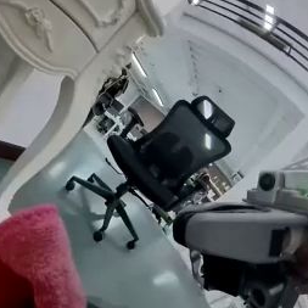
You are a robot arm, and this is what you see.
Is the spot at 191,66 more than 200 cm from where the picture was taken? Write 1 for yes and 0 for no. -> 1
Is the spot at 121,157 more than 57 cm from where the picture was taken? Write 1 for yes and 0 for no. -> 1
Is the spot at 41,53 more than 10 cm from where the picture was taken? Write 1 for yes and 0 for no. -> 1
Is the spot at 155,269 more than 260 cm from where the picture was taken? Write 1 for yes and 0 for no. -> 0
